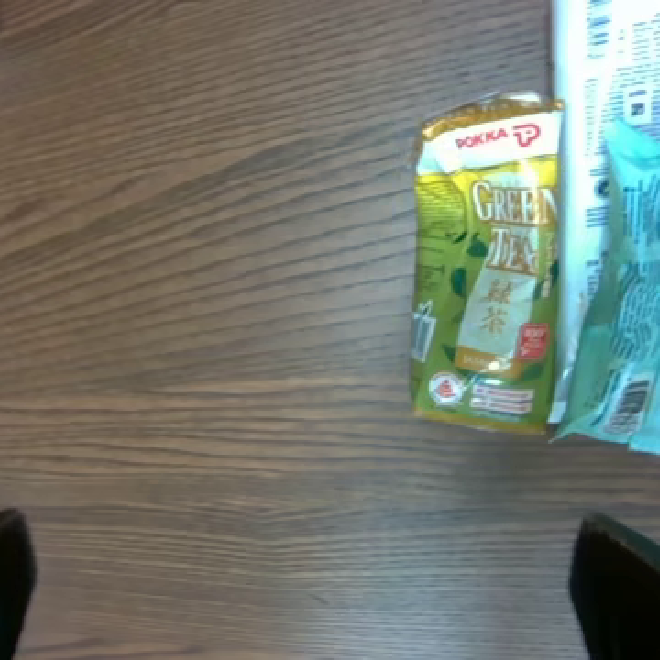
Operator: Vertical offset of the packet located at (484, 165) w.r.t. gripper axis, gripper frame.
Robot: Up 3.4 cm.
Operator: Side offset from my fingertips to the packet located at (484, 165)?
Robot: Right 6.9 cm.
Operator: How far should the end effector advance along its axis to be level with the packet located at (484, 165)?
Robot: Approximately 15.7 cm.
